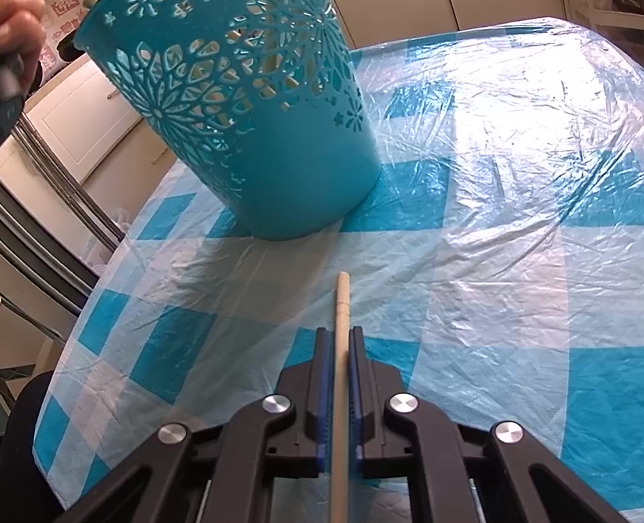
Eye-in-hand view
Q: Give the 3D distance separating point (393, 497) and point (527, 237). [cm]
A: around 11.4 centimetres
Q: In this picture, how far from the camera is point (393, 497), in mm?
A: around 86 millimetres
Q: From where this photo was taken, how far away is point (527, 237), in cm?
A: around 12.3 centimetres
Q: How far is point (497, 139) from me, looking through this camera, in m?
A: around 0.167 metres
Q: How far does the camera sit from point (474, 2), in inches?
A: around 28.0 inches
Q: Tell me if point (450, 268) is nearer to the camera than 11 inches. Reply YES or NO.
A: YES
